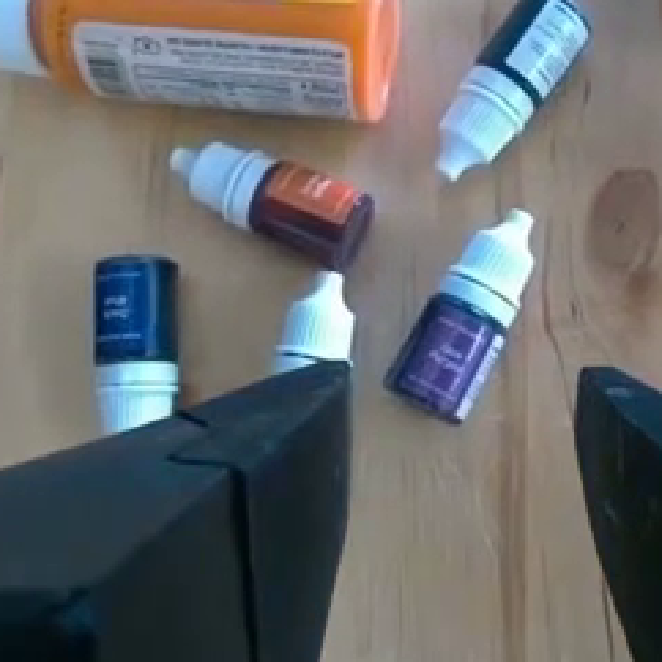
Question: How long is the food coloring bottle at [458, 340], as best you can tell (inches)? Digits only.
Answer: 2

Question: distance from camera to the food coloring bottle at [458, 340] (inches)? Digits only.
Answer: 7

